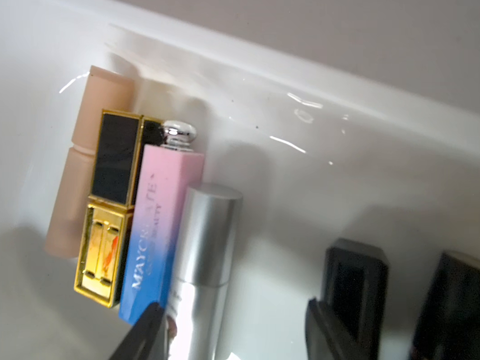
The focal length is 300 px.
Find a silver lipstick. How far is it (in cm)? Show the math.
Location: (213, 202)
Edge pixels: (169, 289), (225, 299)
Apparent size = √((225 - 169)² + (299 - 289)²) = 57 px
Real size ≈ 2.2 cm
Distance = focal length · real size / apparent size = 300 · 2.2 / 57 = 11.6 cm
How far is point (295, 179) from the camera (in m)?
0.12
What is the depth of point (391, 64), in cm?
11.3
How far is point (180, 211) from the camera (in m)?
0.12
